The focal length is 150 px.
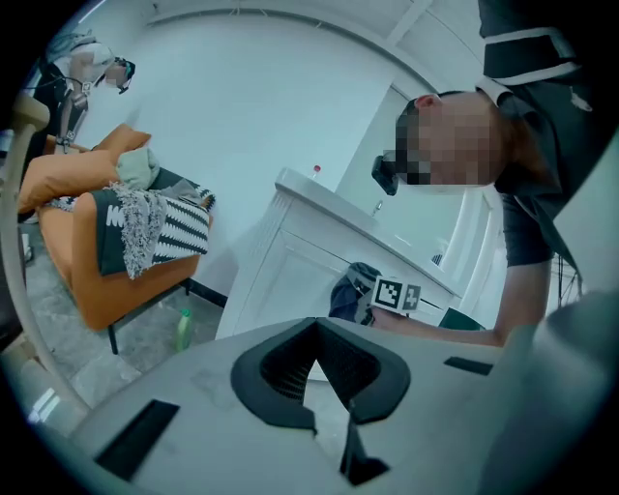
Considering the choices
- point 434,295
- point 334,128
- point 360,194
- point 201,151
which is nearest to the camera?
point 434,295

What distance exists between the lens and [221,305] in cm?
78.7

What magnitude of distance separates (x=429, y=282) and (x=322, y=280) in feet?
1.46

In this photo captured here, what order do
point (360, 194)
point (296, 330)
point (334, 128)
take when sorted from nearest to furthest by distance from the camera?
point (296, 330), point (334, 128), point (360, 194)

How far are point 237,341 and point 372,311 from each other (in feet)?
0.95

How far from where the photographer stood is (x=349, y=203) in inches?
13.38

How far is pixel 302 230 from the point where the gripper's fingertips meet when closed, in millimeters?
270

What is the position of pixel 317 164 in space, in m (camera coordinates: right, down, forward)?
(0.036, -0.488, 0.801)

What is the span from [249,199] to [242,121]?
519 mm

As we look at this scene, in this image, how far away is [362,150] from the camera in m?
0.99

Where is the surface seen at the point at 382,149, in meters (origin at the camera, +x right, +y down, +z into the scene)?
(0.590, -0.816, 1.018)

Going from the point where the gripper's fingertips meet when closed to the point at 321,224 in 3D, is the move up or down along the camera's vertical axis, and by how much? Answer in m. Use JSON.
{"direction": "up", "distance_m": 0.109}

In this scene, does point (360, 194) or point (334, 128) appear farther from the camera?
point (360, 194)

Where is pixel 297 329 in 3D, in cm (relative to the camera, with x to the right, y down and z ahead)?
(-1.0, 5.6, 9.1)

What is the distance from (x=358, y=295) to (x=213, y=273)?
81.7 cm

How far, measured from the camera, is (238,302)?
360mm

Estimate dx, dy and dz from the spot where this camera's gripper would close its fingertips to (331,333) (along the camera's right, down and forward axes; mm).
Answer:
(5, 3, -23)

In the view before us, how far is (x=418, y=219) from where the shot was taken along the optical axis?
109.5 cm

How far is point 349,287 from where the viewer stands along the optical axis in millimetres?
357

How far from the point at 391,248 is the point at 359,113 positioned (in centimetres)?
106.1

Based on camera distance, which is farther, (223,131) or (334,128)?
(334,128)

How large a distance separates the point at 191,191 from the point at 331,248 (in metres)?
0.75

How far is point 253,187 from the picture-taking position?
753 mm

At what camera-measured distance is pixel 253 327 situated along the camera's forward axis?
1.247ft

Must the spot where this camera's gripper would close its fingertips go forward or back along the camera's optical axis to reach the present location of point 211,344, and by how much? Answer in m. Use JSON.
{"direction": "back", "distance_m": 0.046}

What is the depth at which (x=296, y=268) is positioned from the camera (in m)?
0.38

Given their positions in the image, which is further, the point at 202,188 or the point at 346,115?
the point at 346,115
